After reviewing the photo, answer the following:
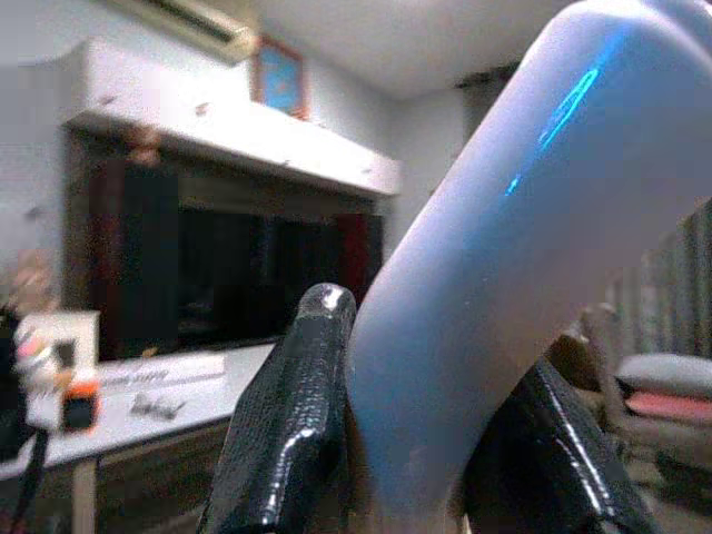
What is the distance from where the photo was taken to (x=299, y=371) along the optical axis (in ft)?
0.202

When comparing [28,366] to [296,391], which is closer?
[296,391]

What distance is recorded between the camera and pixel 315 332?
70 millimetres

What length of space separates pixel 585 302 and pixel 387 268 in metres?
0.027

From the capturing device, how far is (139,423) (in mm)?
914

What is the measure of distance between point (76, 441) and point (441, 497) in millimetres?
984

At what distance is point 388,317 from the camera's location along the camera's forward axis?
0.060 metres

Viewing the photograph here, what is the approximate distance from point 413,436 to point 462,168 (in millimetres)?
37

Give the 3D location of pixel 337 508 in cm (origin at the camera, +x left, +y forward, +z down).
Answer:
(0.2, 5.9, 3.3)

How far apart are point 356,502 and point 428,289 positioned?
34 mm

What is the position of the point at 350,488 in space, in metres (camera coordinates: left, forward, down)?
(0.001, 0.064, 0.032)

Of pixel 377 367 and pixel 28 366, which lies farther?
pixel 28 366

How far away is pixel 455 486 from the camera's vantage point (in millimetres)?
66

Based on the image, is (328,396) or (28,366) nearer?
(328,396)

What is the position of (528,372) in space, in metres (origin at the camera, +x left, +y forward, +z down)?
(-0.025, 0.064, 0.016)

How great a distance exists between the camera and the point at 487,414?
0.061m

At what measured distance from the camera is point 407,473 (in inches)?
2.47

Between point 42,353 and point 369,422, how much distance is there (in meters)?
0.958

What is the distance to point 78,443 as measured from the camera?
82.9 centimetres

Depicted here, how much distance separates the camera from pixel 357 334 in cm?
6.4
